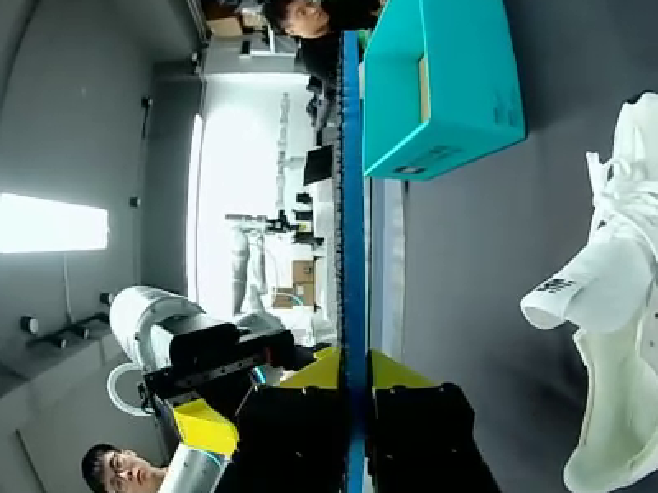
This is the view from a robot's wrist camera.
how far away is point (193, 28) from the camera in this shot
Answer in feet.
12.9 ft

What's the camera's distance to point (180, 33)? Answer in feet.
12.2 ft

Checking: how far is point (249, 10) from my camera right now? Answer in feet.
10.6 ft

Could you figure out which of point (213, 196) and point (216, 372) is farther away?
Point (213, 196)

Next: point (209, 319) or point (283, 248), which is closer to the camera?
Point (209, 319)

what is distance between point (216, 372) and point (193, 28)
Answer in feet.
17.1 ft

